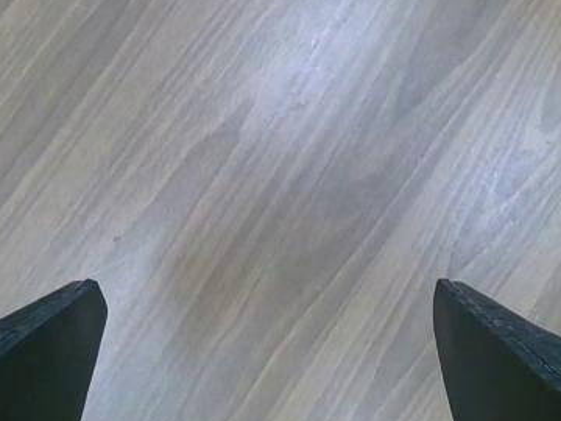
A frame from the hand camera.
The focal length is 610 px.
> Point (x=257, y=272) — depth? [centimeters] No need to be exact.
29
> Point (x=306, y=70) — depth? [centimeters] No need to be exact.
30
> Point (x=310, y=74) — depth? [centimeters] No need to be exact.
30
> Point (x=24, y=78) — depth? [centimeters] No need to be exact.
29
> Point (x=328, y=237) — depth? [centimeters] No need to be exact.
30
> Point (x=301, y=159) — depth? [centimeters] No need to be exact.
30
